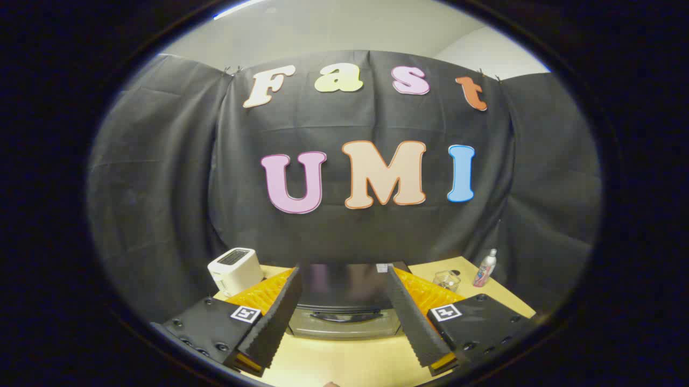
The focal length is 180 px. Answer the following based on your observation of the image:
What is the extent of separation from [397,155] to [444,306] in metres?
0.73

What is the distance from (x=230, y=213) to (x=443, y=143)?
3.659ft

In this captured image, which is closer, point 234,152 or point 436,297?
point 436,297

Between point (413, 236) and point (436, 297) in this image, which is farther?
point (413, 236)

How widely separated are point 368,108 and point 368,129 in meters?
0.12

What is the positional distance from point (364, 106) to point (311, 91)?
26.8cm

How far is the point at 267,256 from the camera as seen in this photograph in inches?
31.77

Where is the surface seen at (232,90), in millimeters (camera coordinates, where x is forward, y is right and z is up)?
(638, -668, 733)

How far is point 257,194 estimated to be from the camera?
2.480ft

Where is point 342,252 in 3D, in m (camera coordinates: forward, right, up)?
(0.800, -0.027, -0.279)

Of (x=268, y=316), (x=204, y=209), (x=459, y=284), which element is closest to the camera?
(x=268, y=316)

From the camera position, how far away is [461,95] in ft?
2.10

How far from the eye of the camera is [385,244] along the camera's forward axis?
79.0cm

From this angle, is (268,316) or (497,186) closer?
(268,316)

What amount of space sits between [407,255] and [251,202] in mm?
811

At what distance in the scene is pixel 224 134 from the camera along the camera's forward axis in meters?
0.69

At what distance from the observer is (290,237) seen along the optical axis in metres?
0.79

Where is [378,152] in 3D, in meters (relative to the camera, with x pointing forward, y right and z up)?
(0.711, 0.125, 0.232)

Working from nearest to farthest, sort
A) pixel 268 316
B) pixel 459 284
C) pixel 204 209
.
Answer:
1. pixel 268 316
2. pixel 459 284
3. pixel 204 209

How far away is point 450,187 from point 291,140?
77.6cm

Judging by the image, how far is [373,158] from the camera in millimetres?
716

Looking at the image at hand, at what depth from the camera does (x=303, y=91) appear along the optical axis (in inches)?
26.17

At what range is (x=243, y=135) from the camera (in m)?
0.70
